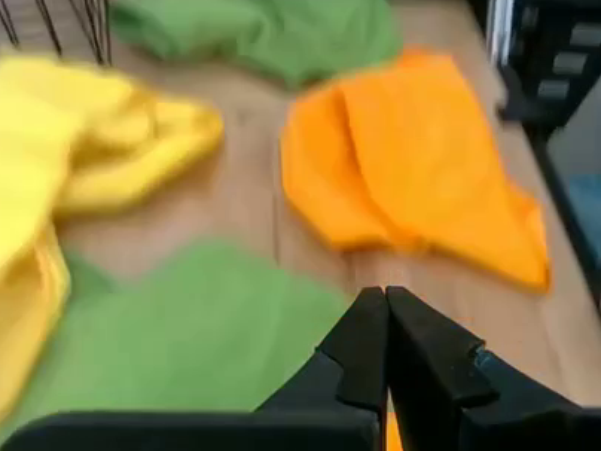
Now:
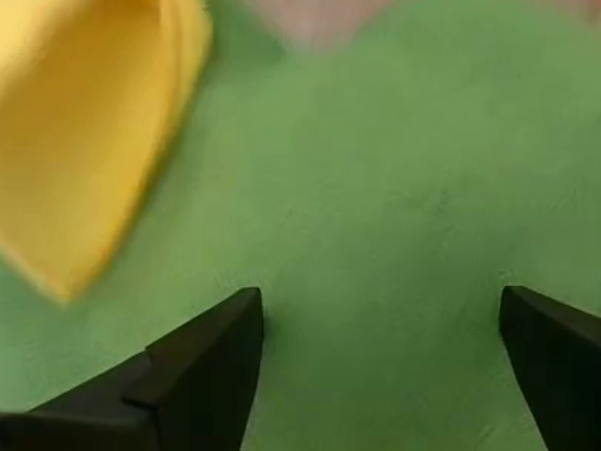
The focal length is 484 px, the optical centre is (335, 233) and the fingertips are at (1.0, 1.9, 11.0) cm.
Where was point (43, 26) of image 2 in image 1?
out of view
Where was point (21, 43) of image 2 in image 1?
out of view
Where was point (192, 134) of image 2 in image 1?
[60, 338]
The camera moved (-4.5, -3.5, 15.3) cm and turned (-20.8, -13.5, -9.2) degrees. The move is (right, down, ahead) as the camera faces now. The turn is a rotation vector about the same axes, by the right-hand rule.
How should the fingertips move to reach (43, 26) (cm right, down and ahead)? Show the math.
In image 1: out of view, so can't triangulate
Depth by eye: about 12.4 cm
Right of the camera: about -7.6 cm
Down from the camera: about -5.4 cm
Offset = (right, down, depth) - fingertips = (-7.6, -5.4, 12.4) - (1.0, 1.9, 11.0) = (-8.6, -7.3, 1.4) cm
Would the fingertips close on that exact spot? no
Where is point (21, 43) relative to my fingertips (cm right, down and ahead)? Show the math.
In image 1: out of view, so can't triangulate
Depth by eye: about 12.1 cm
Right of the camera: about -8.0 cm
Down from the camera: about -4.8 cm
Offset = (right, down, depth) - fingertips = (-8.0, -4.8, 12.1) - (1.0, 1.9, 11.0) = (-9.0, -6.7, 1.1) cm
Would the fingertips close on that exact spot? no
